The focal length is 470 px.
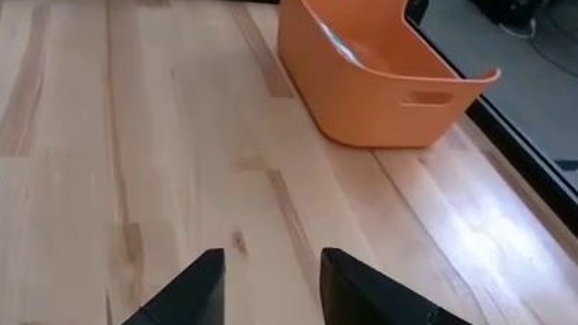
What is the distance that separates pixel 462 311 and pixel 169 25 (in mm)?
384

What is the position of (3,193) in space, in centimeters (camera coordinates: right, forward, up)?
(-17.9, 27.8, -1.9)

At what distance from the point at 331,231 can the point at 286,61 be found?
20.8 centimetres

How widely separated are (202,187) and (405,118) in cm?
17.2

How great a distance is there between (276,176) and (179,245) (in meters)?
0.101

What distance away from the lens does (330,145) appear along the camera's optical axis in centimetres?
40.3

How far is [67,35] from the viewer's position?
43.1 cm

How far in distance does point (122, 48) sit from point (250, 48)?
13.1cm

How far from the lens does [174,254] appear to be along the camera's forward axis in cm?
27.8

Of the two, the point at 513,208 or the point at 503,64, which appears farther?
the point at 503,64

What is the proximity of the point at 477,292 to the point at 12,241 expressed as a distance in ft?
0.962

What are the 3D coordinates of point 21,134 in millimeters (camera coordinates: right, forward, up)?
(-191, 320, 21)

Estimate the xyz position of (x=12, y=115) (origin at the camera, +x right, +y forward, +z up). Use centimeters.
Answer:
(-20.5, 33.1, 3.6)

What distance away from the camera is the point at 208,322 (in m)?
0.071

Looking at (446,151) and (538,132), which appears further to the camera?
(538,132)

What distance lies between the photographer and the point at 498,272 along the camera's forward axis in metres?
0.340

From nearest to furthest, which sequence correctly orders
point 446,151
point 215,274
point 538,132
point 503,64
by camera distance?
point 215,274 → point 446,151 → point 538,132 → point 503,64

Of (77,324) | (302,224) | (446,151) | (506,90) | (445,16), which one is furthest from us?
(445,16)

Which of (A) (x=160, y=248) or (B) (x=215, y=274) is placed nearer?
(B) (x=215, y=274)

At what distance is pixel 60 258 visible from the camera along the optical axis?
254 millimetres

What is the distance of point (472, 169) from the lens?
42.9cm

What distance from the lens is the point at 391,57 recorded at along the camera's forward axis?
1.705ft

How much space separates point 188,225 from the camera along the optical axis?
0.298 m
